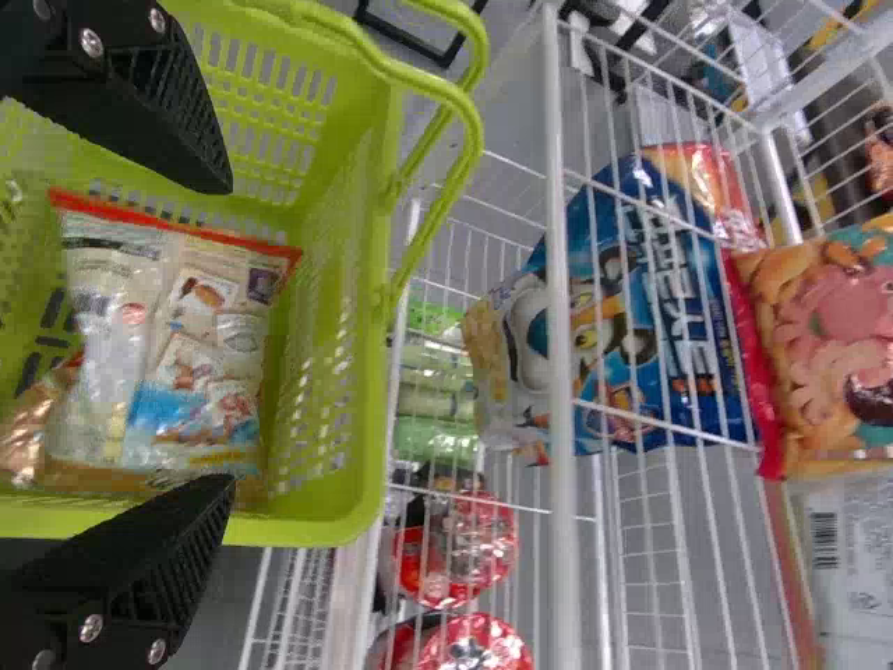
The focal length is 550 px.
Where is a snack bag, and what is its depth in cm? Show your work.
Pixel: (819, 293)
Edges: (812, 240), (812, 476)
Apparent size = 476 - 240 = 236 px
Real size ≈ 14.7 cm
Depth = focal length * real size / apparent size = 550 * 14.7 / 236 = 34.3 cm
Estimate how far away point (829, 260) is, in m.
0.334
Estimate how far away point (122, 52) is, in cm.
10.6
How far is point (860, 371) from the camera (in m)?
0.302
